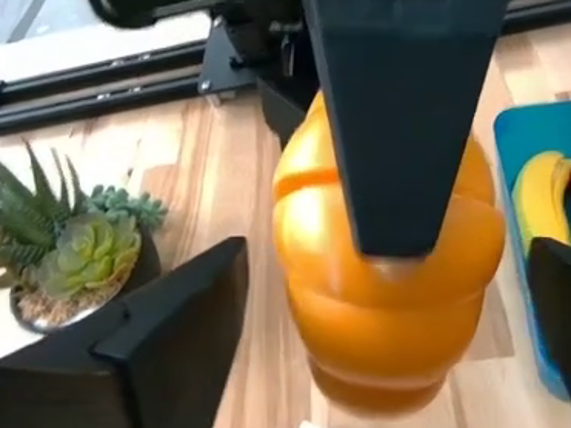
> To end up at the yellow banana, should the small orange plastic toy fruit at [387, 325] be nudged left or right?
right
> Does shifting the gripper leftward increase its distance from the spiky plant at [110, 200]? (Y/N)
N
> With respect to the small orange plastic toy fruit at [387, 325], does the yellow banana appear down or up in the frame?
up
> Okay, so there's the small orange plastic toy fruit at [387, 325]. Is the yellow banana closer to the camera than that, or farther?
farther
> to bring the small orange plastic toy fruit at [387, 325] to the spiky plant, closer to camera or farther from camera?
farther
